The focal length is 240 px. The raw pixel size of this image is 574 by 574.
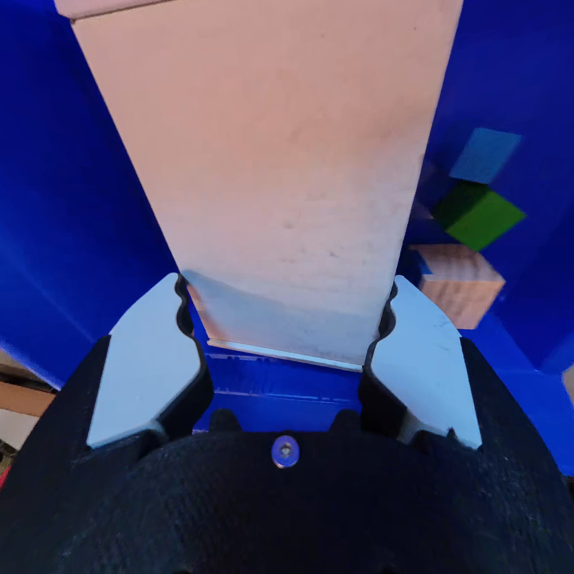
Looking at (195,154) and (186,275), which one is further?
(186,275)

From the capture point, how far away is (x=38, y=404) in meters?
0.341

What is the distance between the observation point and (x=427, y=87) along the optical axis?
6.0cm

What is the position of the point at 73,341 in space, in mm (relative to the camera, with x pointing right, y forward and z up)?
(-115, 130, -30)

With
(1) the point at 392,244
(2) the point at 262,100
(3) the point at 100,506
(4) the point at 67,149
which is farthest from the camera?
(4) the point at 67,149

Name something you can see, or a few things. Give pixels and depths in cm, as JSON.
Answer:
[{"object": "green cube", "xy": [478, 216], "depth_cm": 12.0}, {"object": "blue cube", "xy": [485, 158], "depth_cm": 10.8}, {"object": "pale mailer box", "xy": [265, 156], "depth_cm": 8.0}, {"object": "blue bin", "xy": [61, 187], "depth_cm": 11.9}, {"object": "wooden cube", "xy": [459, 285], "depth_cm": 13.2}]

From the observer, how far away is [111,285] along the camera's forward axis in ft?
0.488

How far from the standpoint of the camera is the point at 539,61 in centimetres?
10.0

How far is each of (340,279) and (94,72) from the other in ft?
0.356

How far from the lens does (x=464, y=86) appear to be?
0.354 feet

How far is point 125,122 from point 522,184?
0.189 meters

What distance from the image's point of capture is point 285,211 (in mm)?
91

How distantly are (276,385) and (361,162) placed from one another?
0.471 ft

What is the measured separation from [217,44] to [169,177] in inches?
1.76

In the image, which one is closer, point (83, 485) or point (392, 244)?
point (83, 485)

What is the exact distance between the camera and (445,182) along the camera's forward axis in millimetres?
134

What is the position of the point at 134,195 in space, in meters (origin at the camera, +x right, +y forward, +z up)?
(-0.101, 0.159, 0.061)

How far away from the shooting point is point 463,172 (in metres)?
0.113
